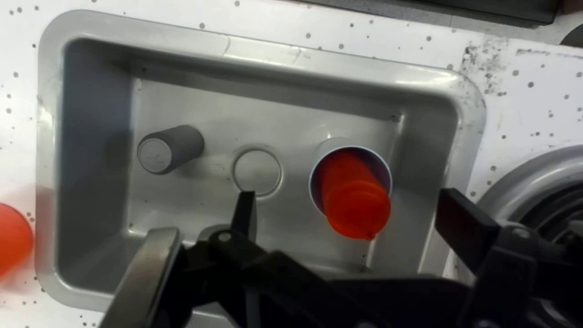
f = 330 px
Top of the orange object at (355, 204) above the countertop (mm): 29
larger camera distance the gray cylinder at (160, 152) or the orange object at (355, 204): gray cylinder
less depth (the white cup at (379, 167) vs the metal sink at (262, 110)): white cup
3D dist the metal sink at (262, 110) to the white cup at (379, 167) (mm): 106
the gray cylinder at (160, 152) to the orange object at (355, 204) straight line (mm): 127
